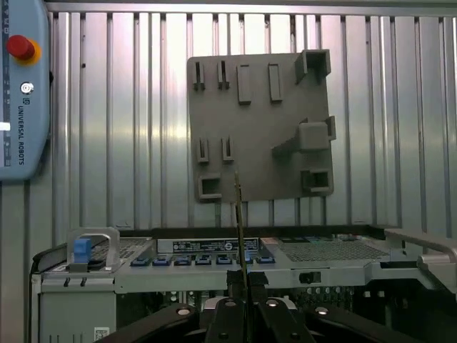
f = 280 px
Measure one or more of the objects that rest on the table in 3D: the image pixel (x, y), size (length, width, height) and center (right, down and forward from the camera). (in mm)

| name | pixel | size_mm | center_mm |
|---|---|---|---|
| gray plastic fixture plate | [265, 118] | [214, 205, 144] | [50, -70, 354] |

